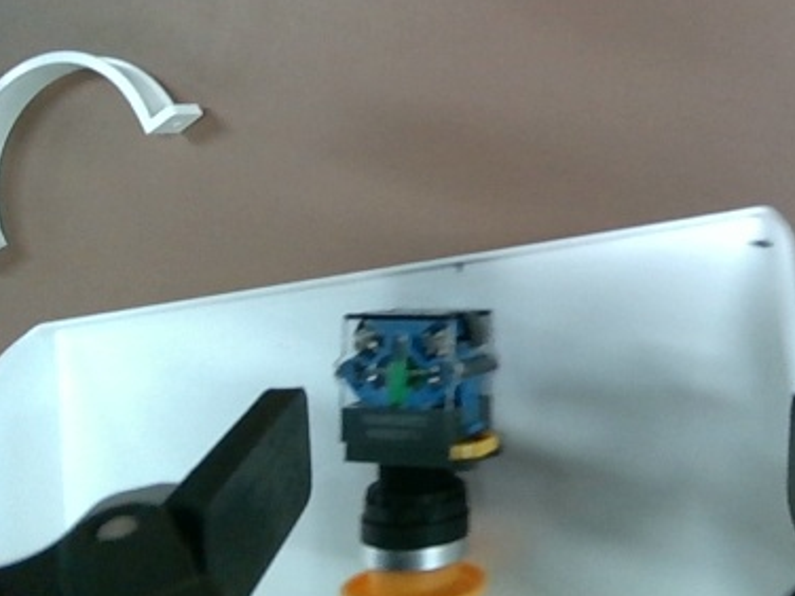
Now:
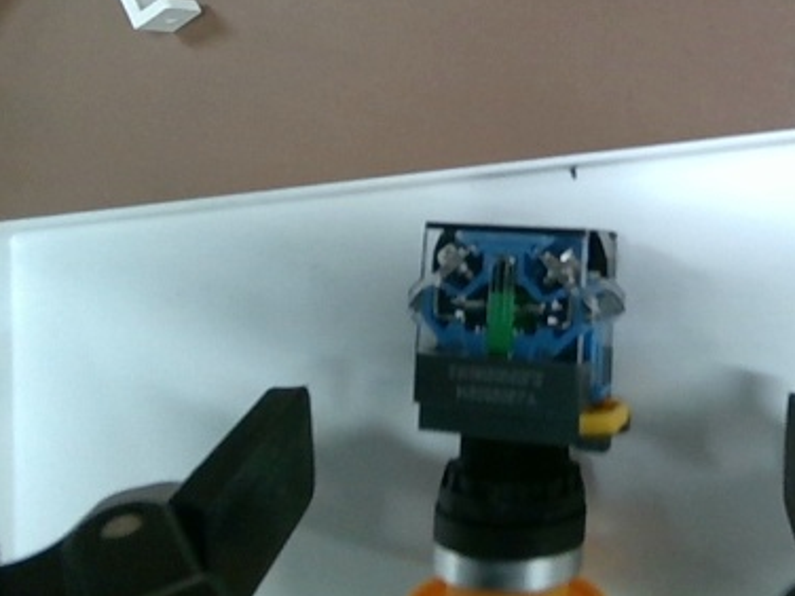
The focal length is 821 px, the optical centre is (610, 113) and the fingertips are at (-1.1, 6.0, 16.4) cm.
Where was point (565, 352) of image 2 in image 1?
[440, 402]
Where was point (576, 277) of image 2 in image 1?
[448, 348]
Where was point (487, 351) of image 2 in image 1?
[389, 404]
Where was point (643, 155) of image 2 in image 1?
[507, 253]
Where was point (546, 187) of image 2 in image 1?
[441, 278]
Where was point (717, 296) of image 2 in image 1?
[563, 351]
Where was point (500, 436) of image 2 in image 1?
[401, 463]
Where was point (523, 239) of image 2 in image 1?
[411, 323]
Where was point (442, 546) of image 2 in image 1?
[365, 543]
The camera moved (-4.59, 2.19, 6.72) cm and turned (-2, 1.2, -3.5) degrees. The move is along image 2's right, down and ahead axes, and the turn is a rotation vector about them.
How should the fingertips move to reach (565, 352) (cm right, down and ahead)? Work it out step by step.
Same point in image 1: (440, 402)
Lens distortion: small
Corrected for the turn = (440, 402) rotated by (2, -1.2, 3.5) degrees = (408, 360)
Disparity in x = 408 - 565 = -157 px
Pixels from centre = 408 - 610 = -202 px
Depth = (focal length * move right - pixels from centre * move ahead) / disparity = (821 * (-4.59) - (-202) * 6.72) / (-157) = (-3768.39 - (-1357.44)) / (-157) = -2410.95 / (-157) = 15.4 cm
Right of the camera = (x - centre x) * depth / focal length = (565 - 610) * 15.4 / 821 = -0.8 cm
Down from the camera = (y - centre y) * depth / focal length = (352 - 113) * 15.4 / 821 = 4.5 cm
Offset = (right, down, depth) - fingertips = (-0.8, 4.5, 15.4) - (-1.1, 6.0, 16.4) = (0.3, -1.5, -1.0) cm
If I closed now, would that point be between the fingertips? maybe
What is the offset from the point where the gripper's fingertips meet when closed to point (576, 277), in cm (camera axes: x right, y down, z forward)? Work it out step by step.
Same point in image 1: (448, 348)
Lens distortion: small
Corrected for the turn = (448, 348) rotated by (2, -1.2, 3.5) degrees = (418, 308)
Disparity in x = 418 - 576 = -158 px
Pixels from centre = 418 - 610 = -192 px
Depth = (focal length * move right - pixels from centre * move ahead) / disparity = (821 * (-4.59) - (-192) * 6.72) / (-158) = (-3768.39 - (-1290.24)) / (-158) = -2478.15 / (-158) = 15.7 cm
Right of the camera = (x - centre x) * depth / focal length = (576 - 610) * 15.7 / 821 = -0.7 cm
Down from the camera = (y - centre y) * depth / focal length = (277 - 113) * 15.7 / 821 = 3.1 cm
Offset = (right, down, depth) - fingertips = (-0.7, 3.1, 15.7) - (-1.1, 6.0, 16.4) = (0.4, -2.9, -0.7) cm
If I closed now, would that point be between the fingertips? no
